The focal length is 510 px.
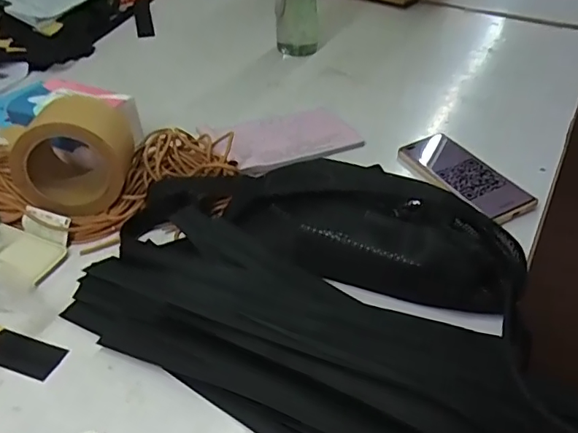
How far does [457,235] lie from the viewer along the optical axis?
43.3 centimetres

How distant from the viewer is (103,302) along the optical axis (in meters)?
0.452

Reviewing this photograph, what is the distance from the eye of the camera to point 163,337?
41.8 cm

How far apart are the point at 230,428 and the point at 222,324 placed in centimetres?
8.1

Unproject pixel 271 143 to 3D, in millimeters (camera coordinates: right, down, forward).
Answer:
(-21, -90, 633)

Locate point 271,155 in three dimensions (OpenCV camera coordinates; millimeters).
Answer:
(-21, -74, 618)

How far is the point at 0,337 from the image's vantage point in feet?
1.434

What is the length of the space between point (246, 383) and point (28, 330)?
0.196 m

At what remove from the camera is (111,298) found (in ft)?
1.483

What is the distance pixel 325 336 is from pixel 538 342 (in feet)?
5.407

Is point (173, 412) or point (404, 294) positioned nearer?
point (173, 412)

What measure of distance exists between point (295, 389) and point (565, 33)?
946 millimetres

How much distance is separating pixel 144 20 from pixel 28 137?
545mm

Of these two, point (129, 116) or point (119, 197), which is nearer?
point (119, 197)

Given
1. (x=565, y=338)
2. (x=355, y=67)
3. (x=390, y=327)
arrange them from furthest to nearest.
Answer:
1. (x=565, y=338)
2. (x=355, y=67)
3. (x=390, y=327)

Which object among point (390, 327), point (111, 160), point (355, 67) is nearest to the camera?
point (390, 327)

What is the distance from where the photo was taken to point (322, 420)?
1.192 feet

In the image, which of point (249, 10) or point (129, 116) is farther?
point (249, 10)

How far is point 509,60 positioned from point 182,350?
87.6 centimetres

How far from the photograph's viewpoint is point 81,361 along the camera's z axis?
420mm

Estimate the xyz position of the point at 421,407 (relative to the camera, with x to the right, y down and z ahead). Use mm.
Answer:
(97, 140, 368)

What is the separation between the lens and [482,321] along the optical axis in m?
0.438

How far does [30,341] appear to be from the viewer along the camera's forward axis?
0.437 metres
